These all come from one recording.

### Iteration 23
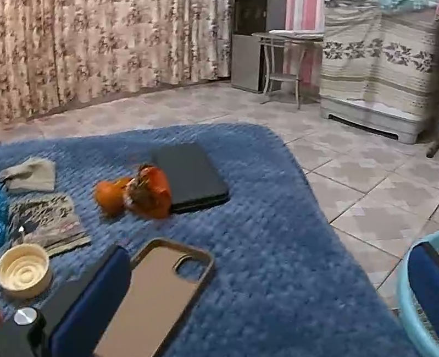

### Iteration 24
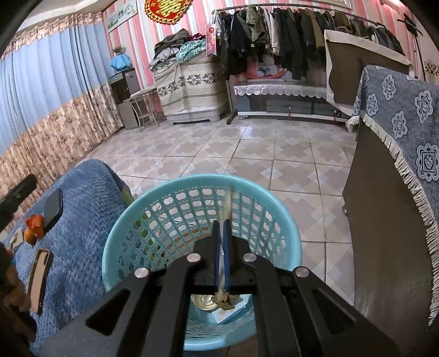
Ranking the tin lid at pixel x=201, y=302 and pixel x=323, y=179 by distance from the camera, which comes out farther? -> pixel x=323, y=179
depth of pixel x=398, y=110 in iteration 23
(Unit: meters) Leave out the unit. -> 1.831
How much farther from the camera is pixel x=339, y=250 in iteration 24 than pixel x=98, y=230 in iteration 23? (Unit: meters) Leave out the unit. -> 0.187
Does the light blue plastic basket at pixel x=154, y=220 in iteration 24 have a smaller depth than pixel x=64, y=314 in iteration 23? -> nope
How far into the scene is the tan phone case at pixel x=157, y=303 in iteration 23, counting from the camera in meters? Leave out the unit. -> 0.282
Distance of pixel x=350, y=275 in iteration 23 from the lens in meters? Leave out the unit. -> 0.306
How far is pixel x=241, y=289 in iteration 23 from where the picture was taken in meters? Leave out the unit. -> 0.295
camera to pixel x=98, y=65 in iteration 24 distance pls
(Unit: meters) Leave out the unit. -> 1.799
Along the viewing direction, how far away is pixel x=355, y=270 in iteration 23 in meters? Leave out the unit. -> 0.314
